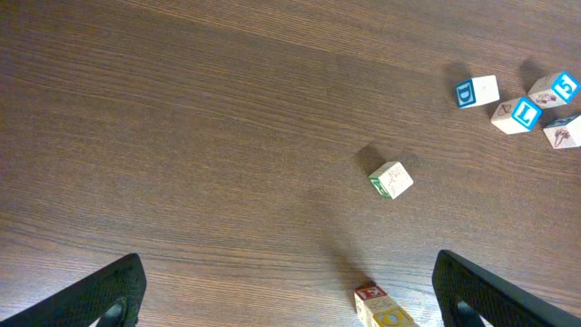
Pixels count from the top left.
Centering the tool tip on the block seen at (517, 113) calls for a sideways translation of 10.5 inches right.
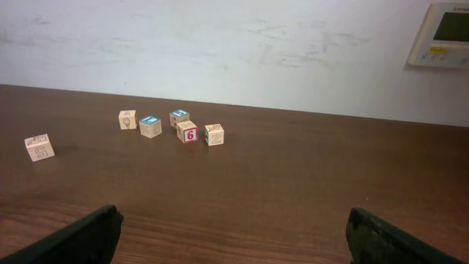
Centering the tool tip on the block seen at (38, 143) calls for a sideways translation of 12.3 inches left.
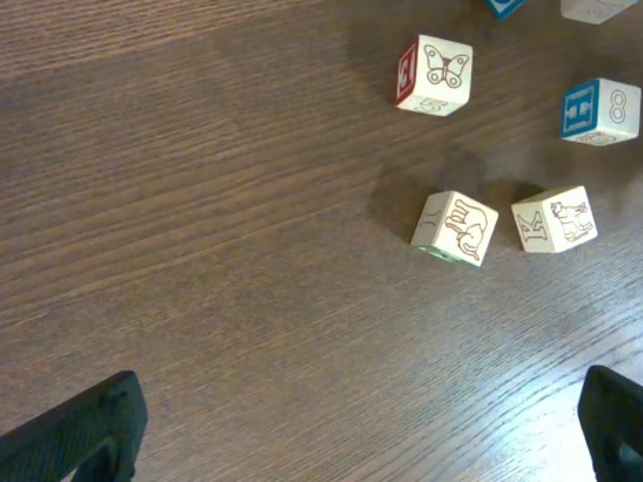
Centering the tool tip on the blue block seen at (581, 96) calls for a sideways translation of 5.1 inches right.
